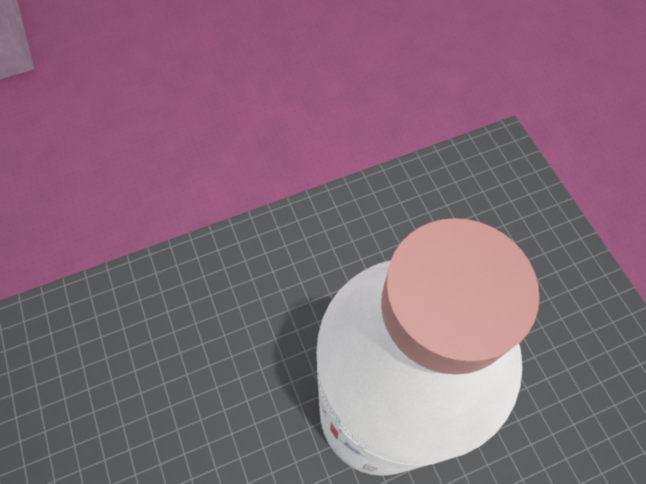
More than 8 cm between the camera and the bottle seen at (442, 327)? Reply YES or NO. YES
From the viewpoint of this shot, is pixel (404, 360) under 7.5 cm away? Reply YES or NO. NO
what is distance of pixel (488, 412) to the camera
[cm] about 14.0 cm
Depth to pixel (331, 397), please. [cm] about 15.3 cm
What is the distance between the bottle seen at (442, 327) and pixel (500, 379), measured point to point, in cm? about 4.0 cm
